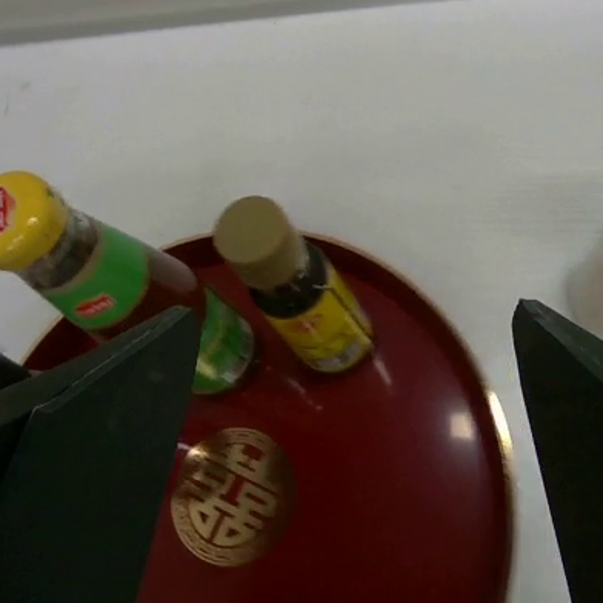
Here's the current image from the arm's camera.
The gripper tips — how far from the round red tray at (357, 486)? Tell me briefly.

20.6 cm, roughly.

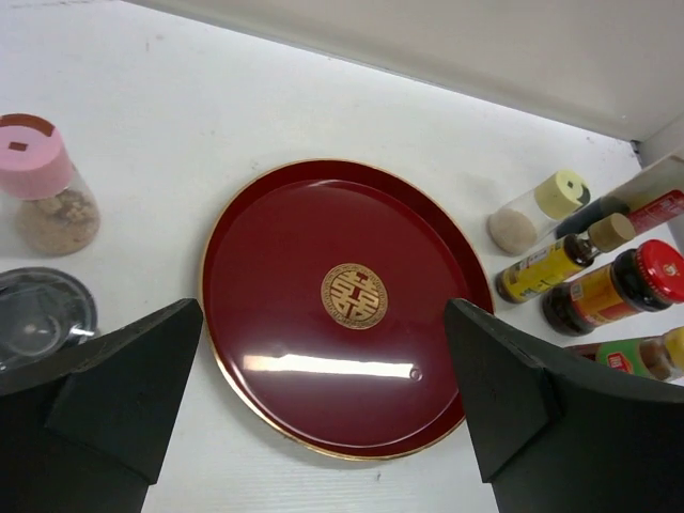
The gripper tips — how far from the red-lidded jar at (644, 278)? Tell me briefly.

38.0 cm, roughly.

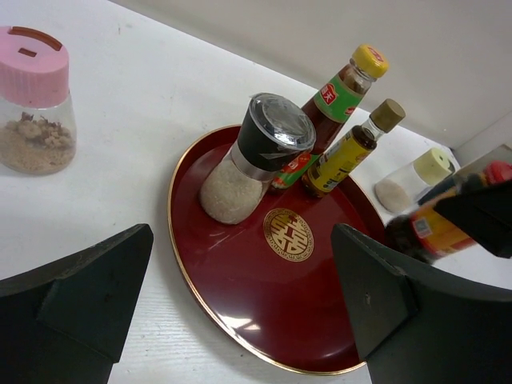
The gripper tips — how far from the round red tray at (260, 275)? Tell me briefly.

18.3 cm, roughly.

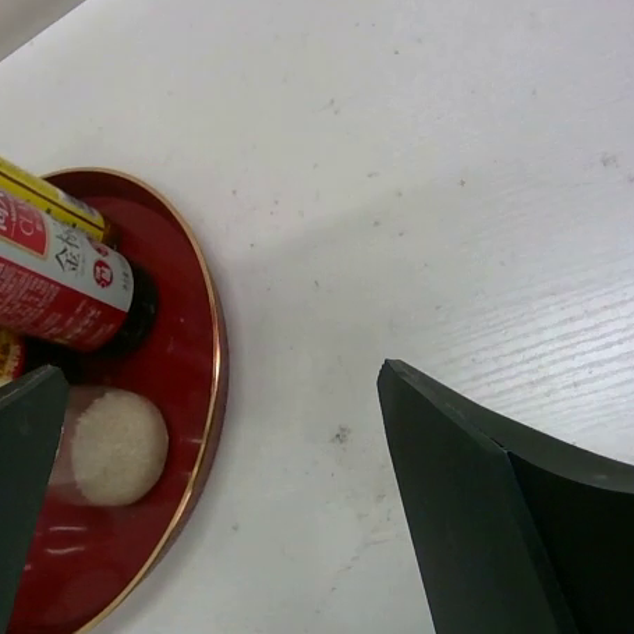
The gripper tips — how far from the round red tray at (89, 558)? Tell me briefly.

21.0 cm, roughly.

